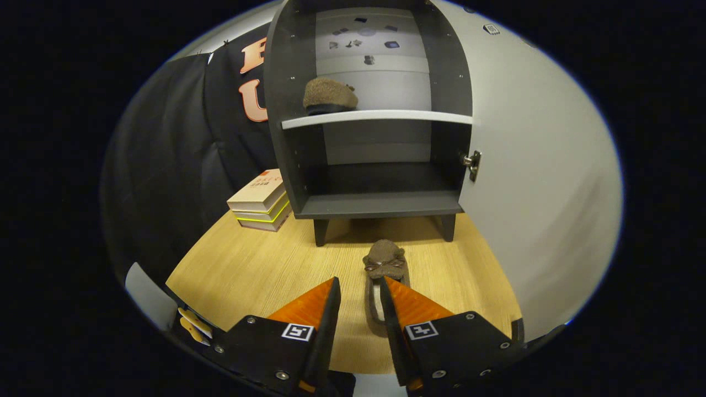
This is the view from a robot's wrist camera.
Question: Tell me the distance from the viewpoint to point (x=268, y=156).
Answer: roughly 74.9 centimeters

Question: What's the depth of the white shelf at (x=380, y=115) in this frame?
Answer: roughly 22.2 centimeters

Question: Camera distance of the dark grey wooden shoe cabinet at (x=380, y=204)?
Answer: roughly 33.7 centimeters

